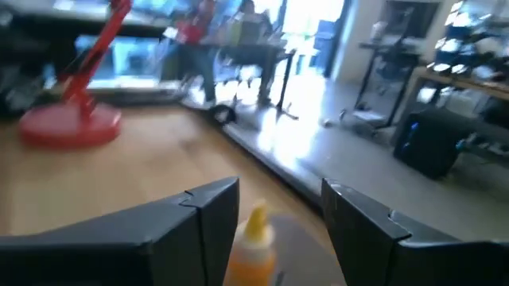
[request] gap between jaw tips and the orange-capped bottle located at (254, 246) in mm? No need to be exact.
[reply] 83
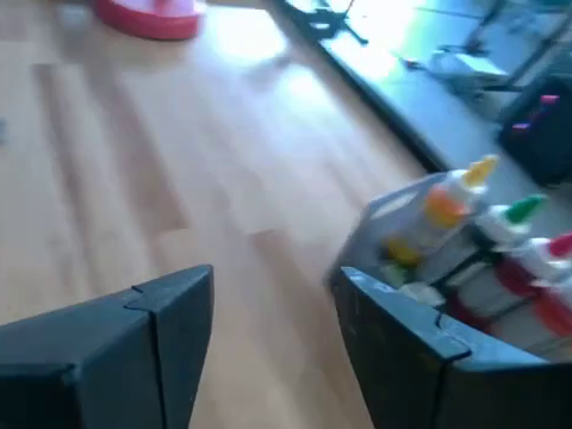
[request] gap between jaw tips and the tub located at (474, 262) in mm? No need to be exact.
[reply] 265
